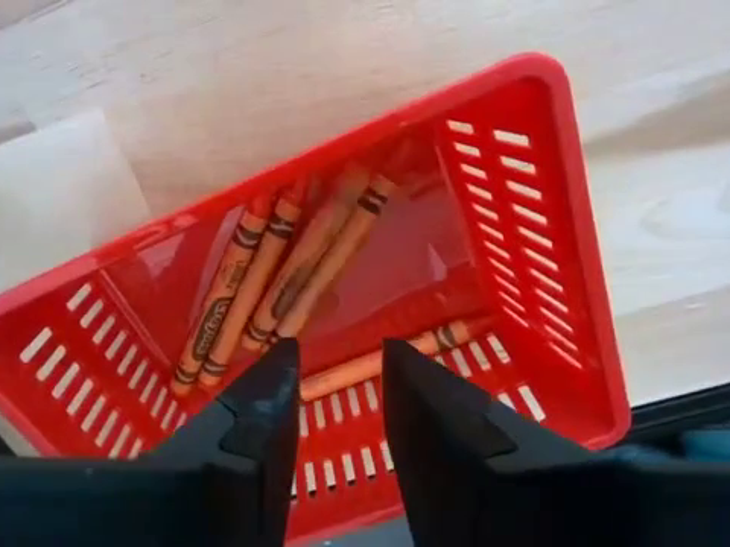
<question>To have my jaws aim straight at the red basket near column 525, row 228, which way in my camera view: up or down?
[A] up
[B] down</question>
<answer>A</answer>
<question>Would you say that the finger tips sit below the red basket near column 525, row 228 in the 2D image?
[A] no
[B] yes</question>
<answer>B</answer>
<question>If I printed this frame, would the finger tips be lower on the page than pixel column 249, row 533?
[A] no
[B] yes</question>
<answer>A</answer>
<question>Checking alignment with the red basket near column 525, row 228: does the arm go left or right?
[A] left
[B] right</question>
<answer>B</answer>
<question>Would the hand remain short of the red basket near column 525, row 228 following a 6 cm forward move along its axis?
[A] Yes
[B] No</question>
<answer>B</answer>
